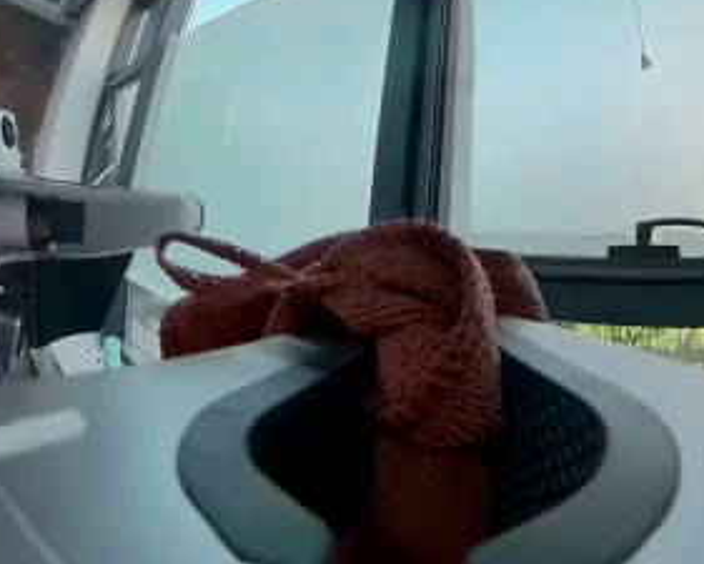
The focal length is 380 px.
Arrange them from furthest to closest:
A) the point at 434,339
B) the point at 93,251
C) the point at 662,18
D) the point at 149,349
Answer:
the point at 149,349, the point at 662,18, the point at 93,251, the point at 434,339

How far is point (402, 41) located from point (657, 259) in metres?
0.666

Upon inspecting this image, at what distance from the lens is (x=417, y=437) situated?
0.088 metres

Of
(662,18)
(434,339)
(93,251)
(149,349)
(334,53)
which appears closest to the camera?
(434,339)

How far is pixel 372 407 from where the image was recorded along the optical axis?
0.312 feet

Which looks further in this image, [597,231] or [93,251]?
[597,231]

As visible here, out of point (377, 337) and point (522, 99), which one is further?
point (522, 99)

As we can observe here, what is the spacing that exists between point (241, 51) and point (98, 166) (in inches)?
63.81

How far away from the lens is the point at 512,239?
69.9 cm

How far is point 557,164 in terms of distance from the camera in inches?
24.46

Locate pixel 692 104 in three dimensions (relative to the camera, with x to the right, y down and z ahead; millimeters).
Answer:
(589, -262, 440)

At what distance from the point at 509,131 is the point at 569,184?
0.167 m

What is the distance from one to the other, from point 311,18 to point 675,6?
1.060m

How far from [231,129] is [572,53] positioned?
1191 mm

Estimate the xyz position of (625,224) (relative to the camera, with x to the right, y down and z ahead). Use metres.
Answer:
(0.468, -0.069, 0.556)

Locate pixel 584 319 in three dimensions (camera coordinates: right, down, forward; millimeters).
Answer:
(371, 85, 574)

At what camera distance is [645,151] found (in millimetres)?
513

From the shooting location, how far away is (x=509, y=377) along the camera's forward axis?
0.284ft

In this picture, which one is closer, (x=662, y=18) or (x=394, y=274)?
(x=394, y=274)

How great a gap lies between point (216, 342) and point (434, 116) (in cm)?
70.6

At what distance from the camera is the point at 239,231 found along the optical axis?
51.34 inches

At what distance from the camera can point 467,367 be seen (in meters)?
0.085

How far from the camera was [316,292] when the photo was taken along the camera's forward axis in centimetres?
10.1
